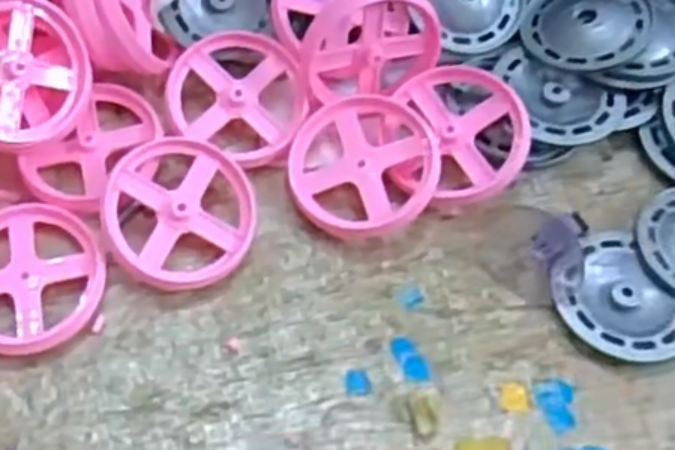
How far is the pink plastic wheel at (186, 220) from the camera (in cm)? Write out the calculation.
Opposite edges: (100, 213), (257, 213)
Real span ≈ 6.6 cm
Span in pixels = 257 - 100 = 157 px
Focal length ≈ 950 px
Distance from the camera = focal length * real span / span in pixels = 950 * 6.6 / 157 = 39.9 cm
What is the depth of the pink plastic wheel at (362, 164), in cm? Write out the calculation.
Opposite edges: (287, 166), (441, 166)
Real span ≈ 6.7 cm
Span in pixels = 441 - 287 = 154 px
Distance from the camera = focal length * real span / span in pixels = 950 * 6.7 / 154 = 41.3 cm
